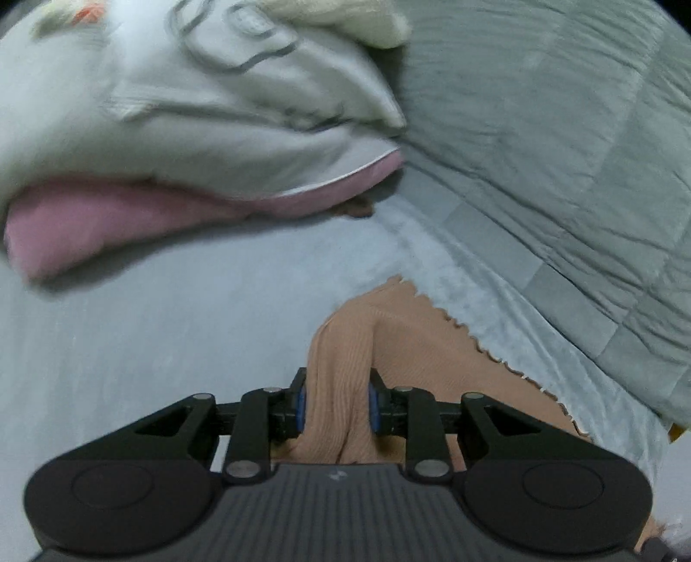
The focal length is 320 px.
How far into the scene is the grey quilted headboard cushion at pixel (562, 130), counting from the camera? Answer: roughly 27.5 centimeters
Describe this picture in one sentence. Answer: A black two-fingered gripper is at a piece of brown ribbed fabric on a soft grey surface, with stacked pillows and a grey quilted panel behind it.
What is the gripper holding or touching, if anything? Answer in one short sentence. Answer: It is gripping a bunched-up piece of brown ribbed cloth.
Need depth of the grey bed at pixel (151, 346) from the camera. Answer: roughly 19.4 centimeters
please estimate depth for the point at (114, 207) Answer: roughly 21.3 centimeters
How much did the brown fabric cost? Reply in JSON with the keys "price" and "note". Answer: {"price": null, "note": "The price can't be told from the photo."}
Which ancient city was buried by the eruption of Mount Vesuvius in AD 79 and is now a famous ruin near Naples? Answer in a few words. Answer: Pompeii
